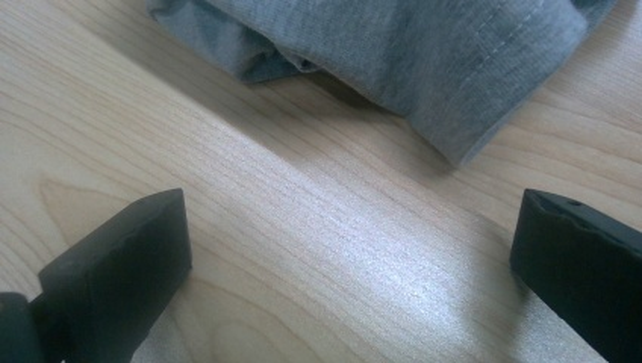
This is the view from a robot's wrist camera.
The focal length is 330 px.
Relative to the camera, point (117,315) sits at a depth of 60 mm.
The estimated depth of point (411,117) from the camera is 113 mm.
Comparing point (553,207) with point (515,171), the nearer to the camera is point (553,207).
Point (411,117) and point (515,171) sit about 39 mm from each other.
